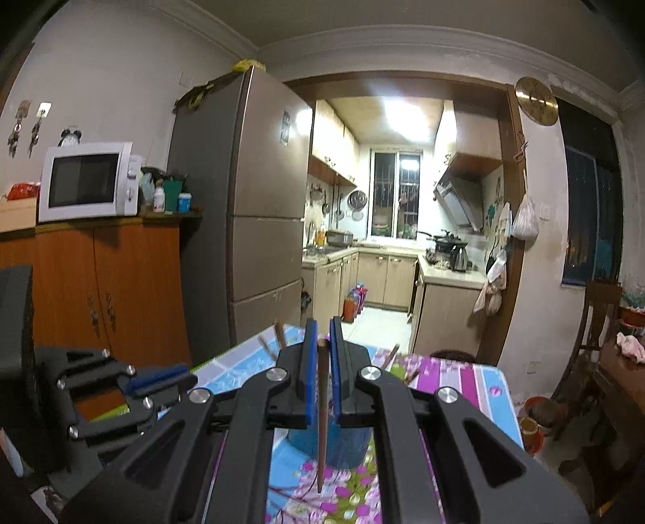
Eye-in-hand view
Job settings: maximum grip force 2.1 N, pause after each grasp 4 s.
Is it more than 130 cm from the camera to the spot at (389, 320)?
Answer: yes
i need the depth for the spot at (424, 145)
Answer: roughly 304 cm
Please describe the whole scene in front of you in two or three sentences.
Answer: My gripper is reaching over a table with a colourful floral cloth, where a thin brown stick stands upright between the jaws near a blue container. A tall grey fridge and a wooden cabinet with a white microwave are on the left. Beyond the table, a wide opening leads into a small, brightly lit kitchen with pale cabinets and a window.
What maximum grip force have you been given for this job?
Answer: The maximum grip force for this job is 2.1 N.
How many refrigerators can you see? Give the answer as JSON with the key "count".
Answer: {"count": 1}
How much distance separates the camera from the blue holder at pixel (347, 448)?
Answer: roughly 29 cm
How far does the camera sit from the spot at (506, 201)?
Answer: roughly 125 cm
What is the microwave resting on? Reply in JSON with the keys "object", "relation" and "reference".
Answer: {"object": "microwave", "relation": "on", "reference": "wooden cabinet"}
